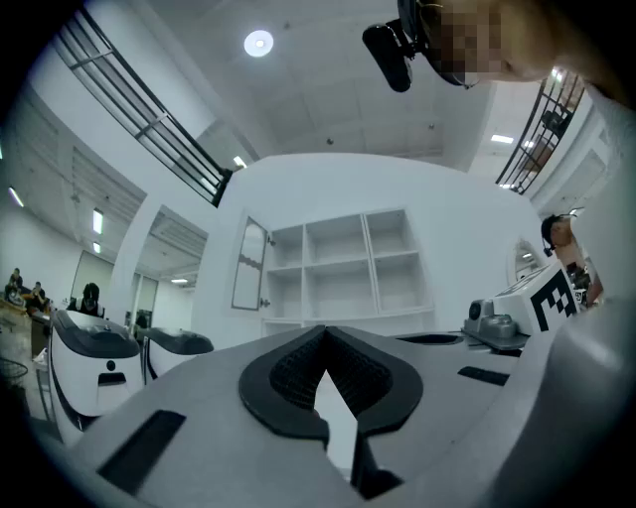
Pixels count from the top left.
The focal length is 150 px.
the surface at (323, 168) depth (from camera) ... 1.6 meters
measured depth of the door near (251, 262) ... 0.9 meters
deeper object, the open shelves near (347, 266) vs the surface at (364, 204) ... the surface at (364, 204)
the surface at (276, 148) vs the surface at (358, 173) nearer camera ... the surface at (358, 173)
camera-nearest of the surface at (277, 242) and the surface at (226, 191) ... the surface at (277, 242)
distance camera to the surface at (350, 143) ... 3.8 meters
true distance the door near (251, 262) to the open shelves near (347, 266) ... 0.6 meters
